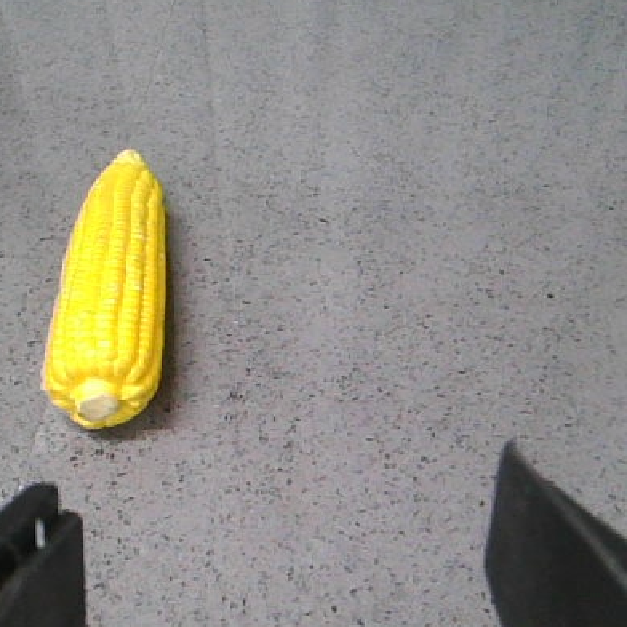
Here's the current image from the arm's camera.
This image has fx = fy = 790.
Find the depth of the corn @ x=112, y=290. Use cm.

Its depth is about 33.4cm.

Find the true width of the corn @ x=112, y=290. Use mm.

roughly 47mm

